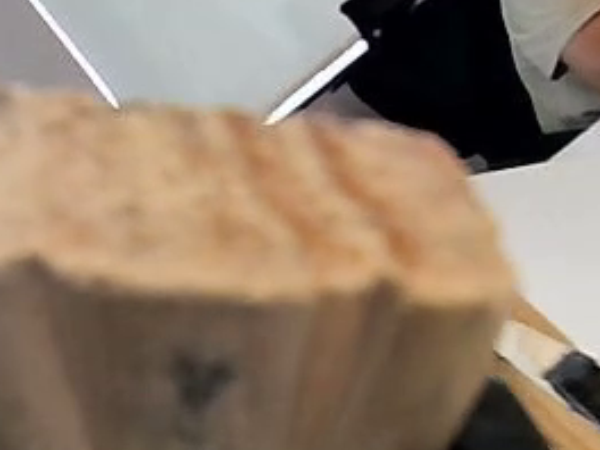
What's the straight distance from the spot at pixel (121, 119) over to the spot at pixel (185, 396), in millimeters?

The spot at pixel (121, 119) and the spot at pixel (185, 396) are 28 mm apart.

What's the depth to the spot at pixel (235, 435), in millimeters?

In camera coordinates, the spot at pixel (235, 435) has a depth of 57 mm.

Is the spot at pixel (185, 396) at less than 38 mm from the camera? Return a boolean.

False

Checking: how far is the spot at pixel (462, 432) from my camera right now, in millimeters?

Along the camera's viewing axis, the spot at pixel (462, 432) is 66 mm out.

What is the true 3D distance from the spot at pixel (235, 435) to the spot at pixel (135, 160), in millimeters?

Taking depth into account, the spot at pixel (235, 435) and the spot at pixel (135, 160) are 26 mm apart.

